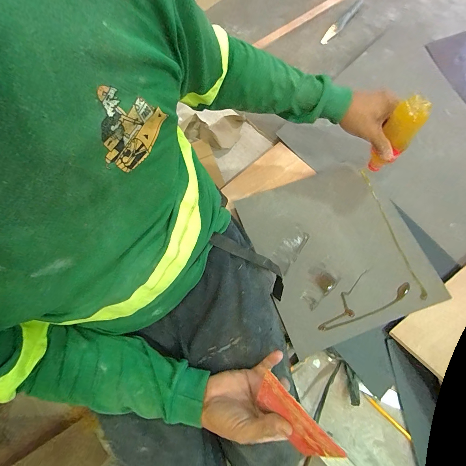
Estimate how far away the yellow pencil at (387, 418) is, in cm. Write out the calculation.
Opposite edges: (364, 394), (411, 438)
True size parallel to the image plane ≈ 12.9 cm
Size in pixels = √((411 − 364)² + (438 − 394)²) = 64 px
Focal length ≈ 260 px
Depth = focal length × true size / size in pixels = 260 × 12.9 / 64 = 52.4 cm
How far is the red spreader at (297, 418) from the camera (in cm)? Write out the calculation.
Opposite edges: (266, 371), (346, 457)
True size parallel to the image plane ≈ 14.8 cm
Size in pixels = √((346 − 266)² + (457 − 371)²) = 117 px
Depth = focal length × true size / size in pixels = 260 × 14.8 / 117 = 32.9 cm
